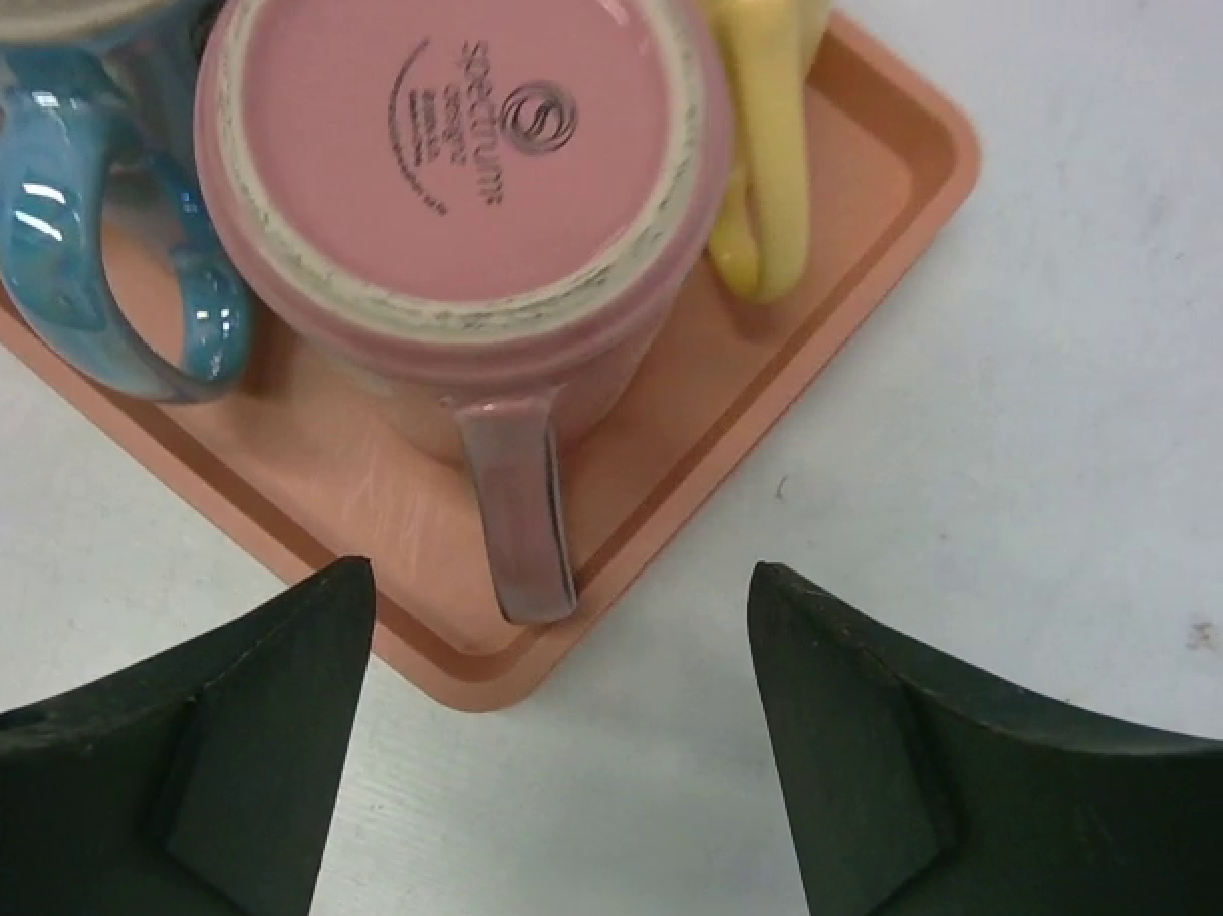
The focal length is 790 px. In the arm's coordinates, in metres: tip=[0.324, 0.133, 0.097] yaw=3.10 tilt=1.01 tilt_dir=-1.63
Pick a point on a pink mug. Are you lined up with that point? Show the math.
Pink mug: at (460, 159)
Where the gripper would land if it went straight down: (558, 580)
Offset right in the picture ~ -0.017 m
Offset up in the picture ~ 0.061 m
Picture right, in the arm's axes = (cos(yaw), sin(yaw)) = (cos(3.10), sin(3.10)) = (-0.999, 0.042)
Picture up, in the arm's axes = (-sin(yaw), cos(yaw)) = (-0.042, -0.999)
Move = offset right * picture right + offset up * picture up = -0.017 * (-0.999, 0.042) + 0.061 * (-0.042, -0.999) = (0.014, -0.062) m
Target = tip + move = (0.324, 0.133) + (0.014, -0.062) = (0.338, 0.071) m
Length of the move = sqrt(0.014**2 + (-0.062)**2) = 0.064 m
Lined up (within 0.02 m)? 0.064 >= 0.02, so no
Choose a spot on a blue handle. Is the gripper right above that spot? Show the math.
Blue handle: at (99, 264)
Where the gripper would land if it went straight down: (558, 580)
Offset right in the picture ~ -0.085 m
Offset up in the picture ~ 0.055 m
Picture right, in the arm's axes = (cos(yaw), sin(yaw)) = (cos(3.10), sin(3.10)) = (-0.999, 0.042)
Picture up, in the arm's axes = (-sin(yaw), cos(yaw)) = (-0.042, -0.999)
Move = offset right * picture right + offset up * picture up = -0.085 * (-0.999, 0.042) + 0.055 * (-0.042, -0.999) = (0.083, -0.059) m
Target = tip + move = (0.324, 0.133) + (0.083, -0.059) = (0.407, 0.074) m
Length of the move = sqrt(0.083**2 + (-0.059)**2) = 0.102 m
Lined up (within 0.02 m)? 0.102 >= 0.02, so no
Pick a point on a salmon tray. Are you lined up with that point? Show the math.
Salmon tray: at (822, 264)
Where the gripper would land if it went straight down: (558, 580)
Offset right in the picture ~ 0.082 m
Offset up in the picture ~ 0.097 m
Picture right, in the arm's axes = (cos(yaw), sin(yaw)) = (cos(3.10), sin(3.10)) = (-0.999, 0.042)
Picture up, in the arm's axes = (-sin(yaw), cos(yaw)) = (-0.042, -0.999)
Move = offset right * picture right + offset up * picture up = 0.082 * (-0.999, 0.042) + 0.097 * (-0.042, -0.999) = (-0.086, -0.093) m
Target = tip + move = (0.324, 0.133) + (-0.086, -0.093) = (0.238, 0.040) m
Length of the move = sqrt((-0.086)**2 + (-0.093)**2) = 0.127 m
Lined up (within 0.02 m)? 0.127 >= 0.02, so no
